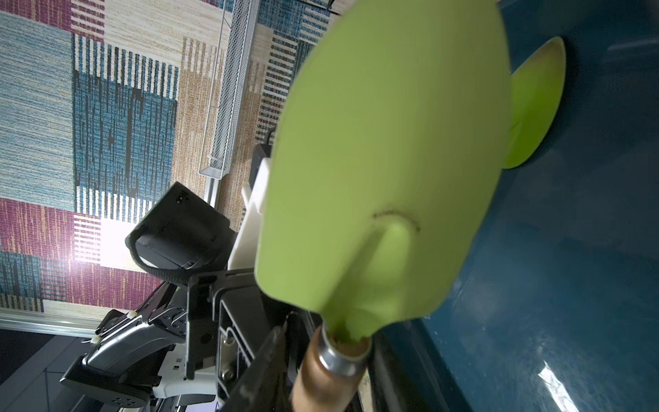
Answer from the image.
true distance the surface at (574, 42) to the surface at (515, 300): 8 inches
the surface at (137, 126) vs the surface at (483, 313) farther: the surface at (137, 126)
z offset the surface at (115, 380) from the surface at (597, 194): 7 inches
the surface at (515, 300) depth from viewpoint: 8 inches
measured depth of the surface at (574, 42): 7 inches
